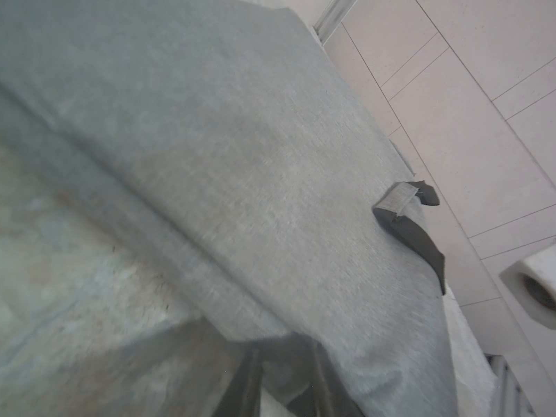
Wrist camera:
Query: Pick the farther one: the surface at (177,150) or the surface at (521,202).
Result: the surface at (521,202)
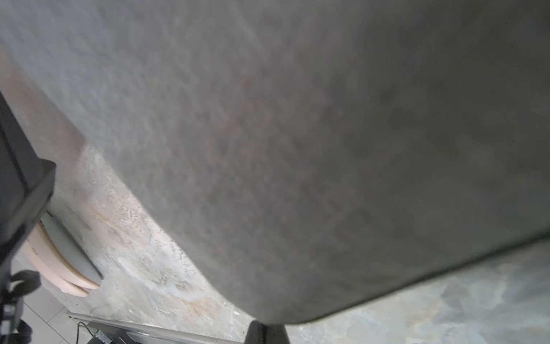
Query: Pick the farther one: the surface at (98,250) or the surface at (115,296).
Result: the surface at (115,296)
